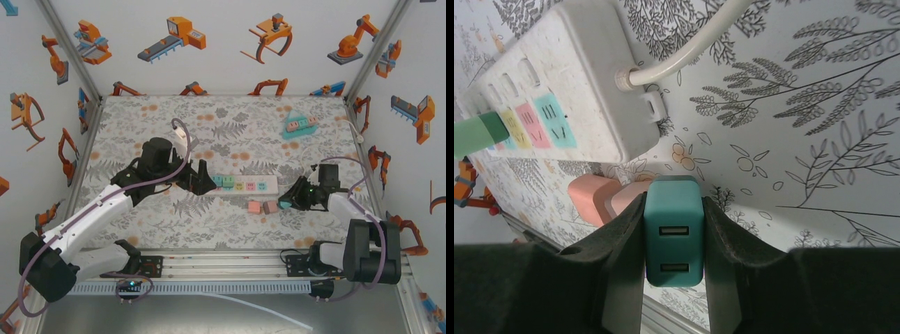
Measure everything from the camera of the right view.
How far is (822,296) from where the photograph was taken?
3.1cm

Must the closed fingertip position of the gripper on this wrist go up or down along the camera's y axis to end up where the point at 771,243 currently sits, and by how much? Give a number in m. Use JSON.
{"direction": "down", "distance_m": 0.022}

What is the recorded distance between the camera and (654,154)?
0.172 metres

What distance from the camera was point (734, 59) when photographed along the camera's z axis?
0.107 m

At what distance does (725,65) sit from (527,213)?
21.90 inches

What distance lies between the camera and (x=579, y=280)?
0.155ft

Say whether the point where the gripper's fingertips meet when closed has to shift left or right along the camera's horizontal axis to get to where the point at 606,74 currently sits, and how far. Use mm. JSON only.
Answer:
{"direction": "left", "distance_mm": 32}

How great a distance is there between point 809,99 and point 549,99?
137 mm

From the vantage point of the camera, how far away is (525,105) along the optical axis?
18.8 cm

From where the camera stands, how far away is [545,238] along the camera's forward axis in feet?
1.814

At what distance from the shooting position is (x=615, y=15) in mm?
131

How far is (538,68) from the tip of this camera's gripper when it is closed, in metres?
0.105

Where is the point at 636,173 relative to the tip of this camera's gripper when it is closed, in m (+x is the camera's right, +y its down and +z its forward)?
(-0.028, -0.014, 0.048)

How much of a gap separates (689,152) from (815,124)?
0.068 meters

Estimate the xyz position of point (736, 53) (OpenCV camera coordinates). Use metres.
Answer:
(0.022, -0.044, 0.106)

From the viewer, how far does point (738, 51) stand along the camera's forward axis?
0.105m

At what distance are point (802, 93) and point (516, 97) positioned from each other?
0.608 feet

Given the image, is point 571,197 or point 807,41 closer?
point 807,41

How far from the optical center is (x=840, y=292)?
31mm

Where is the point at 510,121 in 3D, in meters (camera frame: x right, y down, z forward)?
(-0.139, -0.037, 0.225)

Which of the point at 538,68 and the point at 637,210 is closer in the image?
the point at 637,210

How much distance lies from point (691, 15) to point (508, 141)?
229 mm

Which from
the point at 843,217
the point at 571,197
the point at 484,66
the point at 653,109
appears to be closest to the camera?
the point at 843,217

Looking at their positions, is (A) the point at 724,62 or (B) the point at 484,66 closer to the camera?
(A) the point at 724,62

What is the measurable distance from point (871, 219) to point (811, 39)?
7.0cm

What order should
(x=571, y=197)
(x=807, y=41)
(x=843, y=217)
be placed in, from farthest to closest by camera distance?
(x=571, y=197)
(x=843, y=217)
(x=807, y=41)

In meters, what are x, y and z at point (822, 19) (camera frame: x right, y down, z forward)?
(0.044, -0.045, 0.083)
